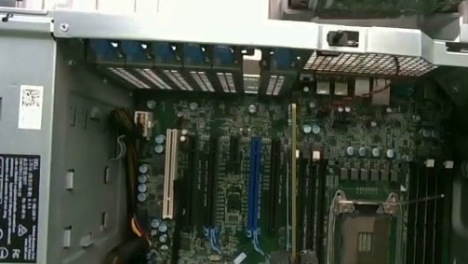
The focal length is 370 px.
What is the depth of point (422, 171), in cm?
37.8
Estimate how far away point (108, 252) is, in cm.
31.3
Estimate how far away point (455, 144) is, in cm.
37.8
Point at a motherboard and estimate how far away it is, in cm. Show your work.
Location: (249, 178)
Opposite edges: (139, 203), (438, 181)
Span in pixels = sqrt((438 - 139)**2 + (203 - 181)**2) = 300 px
True span ~ 30.4 cm
Depth = focal length * true span / span in pixels = 370 * 30.4 / 300 = 37.5 cm
